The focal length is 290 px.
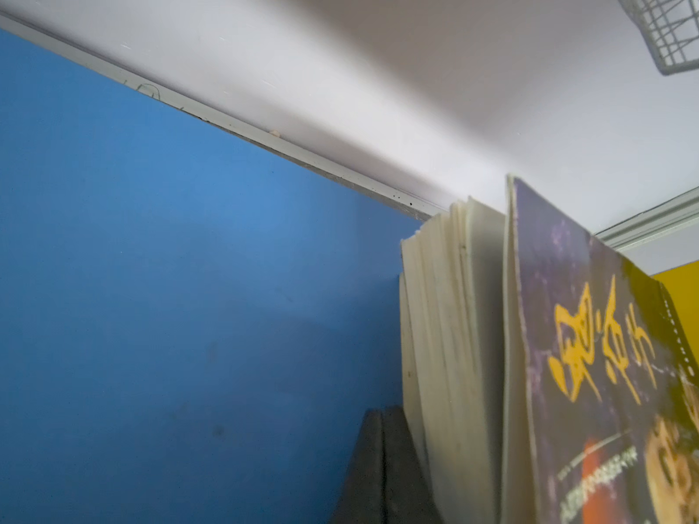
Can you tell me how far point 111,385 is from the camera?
82 millimetres

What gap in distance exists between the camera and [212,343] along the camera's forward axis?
9.7cm

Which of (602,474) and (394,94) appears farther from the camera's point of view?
(394,94)

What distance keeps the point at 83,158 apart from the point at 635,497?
201 mm

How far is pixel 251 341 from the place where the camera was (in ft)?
0.335

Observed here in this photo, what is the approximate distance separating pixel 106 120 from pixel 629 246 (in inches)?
26.77

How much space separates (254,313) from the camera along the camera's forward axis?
106mm

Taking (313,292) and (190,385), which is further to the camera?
(313,292)

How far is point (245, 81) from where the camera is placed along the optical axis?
0.298 m

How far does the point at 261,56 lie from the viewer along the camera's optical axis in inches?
10.97

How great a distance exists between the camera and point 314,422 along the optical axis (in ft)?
0.333

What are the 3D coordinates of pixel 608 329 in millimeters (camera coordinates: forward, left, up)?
(104, -99, -24)

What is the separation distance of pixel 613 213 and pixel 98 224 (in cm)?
63.1

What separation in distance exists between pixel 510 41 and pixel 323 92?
0.606ft

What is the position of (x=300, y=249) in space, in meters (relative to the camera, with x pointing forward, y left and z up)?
(0.125, 0.020, 0.005)

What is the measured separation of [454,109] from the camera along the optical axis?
1.032 ft

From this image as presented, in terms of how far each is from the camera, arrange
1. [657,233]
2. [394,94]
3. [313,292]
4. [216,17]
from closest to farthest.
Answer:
[313,292] → [216,17] → [394,94] → [657,233]

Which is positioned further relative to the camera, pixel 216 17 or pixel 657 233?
pixel 657 233

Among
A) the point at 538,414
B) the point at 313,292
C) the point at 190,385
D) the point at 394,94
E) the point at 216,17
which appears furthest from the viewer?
the point at 394,94

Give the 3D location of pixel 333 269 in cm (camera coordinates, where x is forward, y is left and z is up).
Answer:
(13.0, 0.6, -0.3)

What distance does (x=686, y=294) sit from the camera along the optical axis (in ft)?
0.594

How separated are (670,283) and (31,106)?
342mm

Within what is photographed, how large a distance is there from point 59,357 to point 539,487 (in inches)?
4.58
